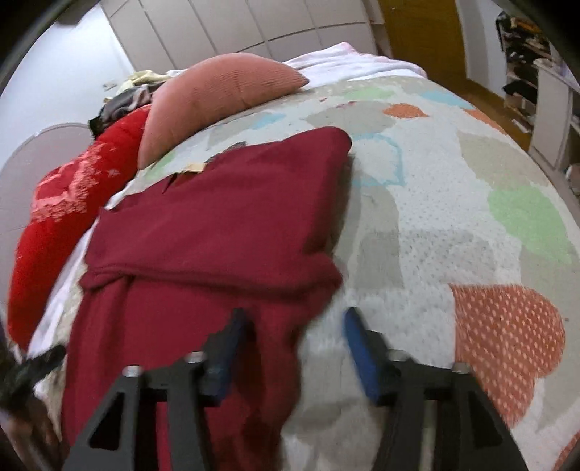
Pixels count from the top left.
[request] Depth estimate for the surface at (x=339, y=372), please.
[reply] 0.100 m.
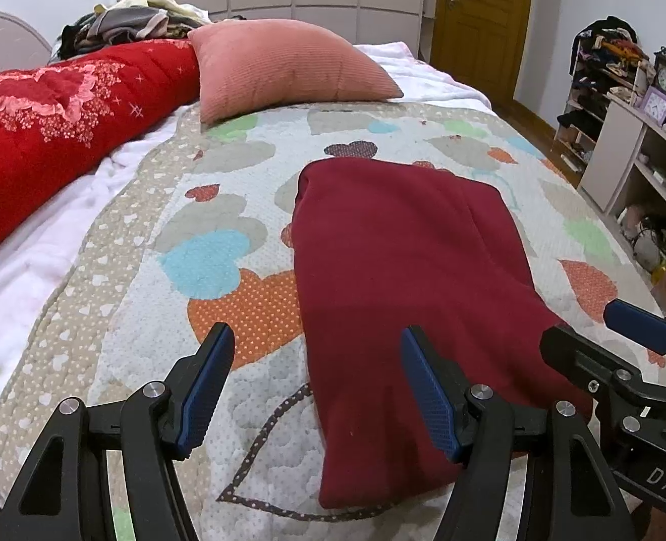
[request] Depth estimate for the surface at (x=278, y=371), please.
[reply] 0.206 m.
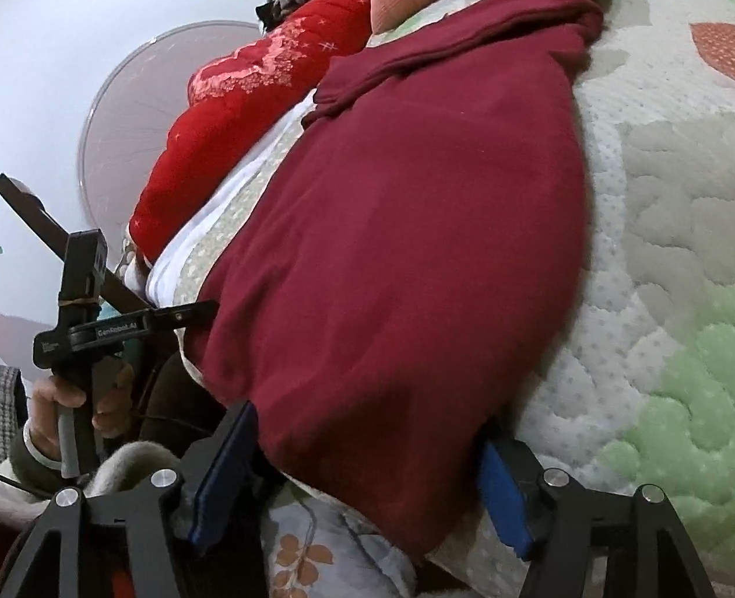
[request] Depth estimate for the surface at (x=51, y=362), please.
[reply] 0.199 m.
